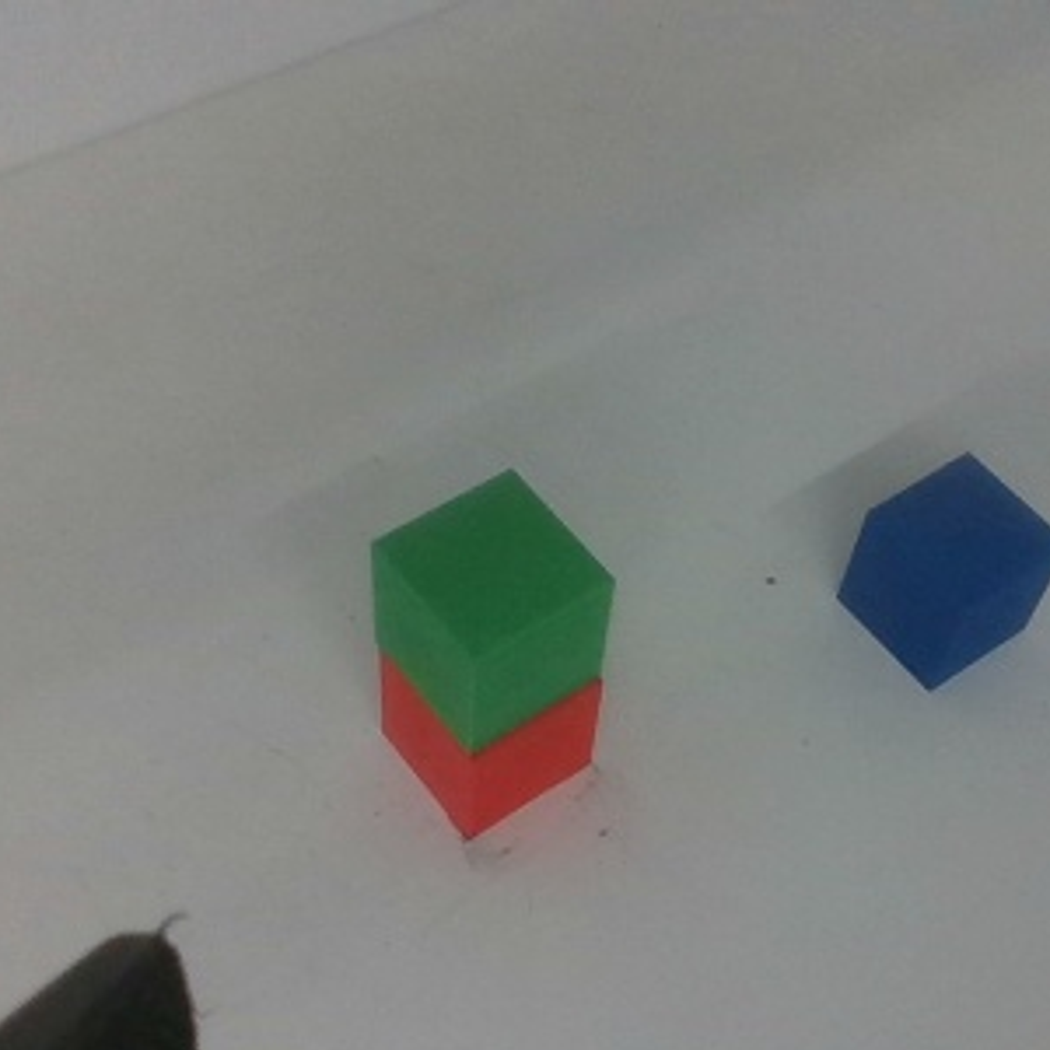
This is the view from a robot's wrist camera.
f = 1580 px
Does moving the blue cube at [957, 554] a short way to the right in the image take it farther from the small matte bright-red cube at [481, 785]?
A: yes
B: no
-> A
After a horizontal flip of the picture, would the small matte green cube at [491, 582] sit further to the right or left than the blue cube at [957, 554]?
A: right
B: left
-> A
